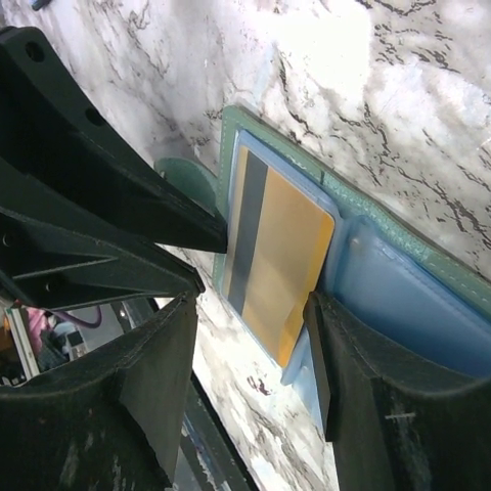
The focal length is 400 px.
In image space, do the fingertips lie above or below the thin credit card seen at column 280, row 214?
Below
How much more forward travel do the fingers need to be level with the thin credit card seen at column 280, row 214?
0.027 meters
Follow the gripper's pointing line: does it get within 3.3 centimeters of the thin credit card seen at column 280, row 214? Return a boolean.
True
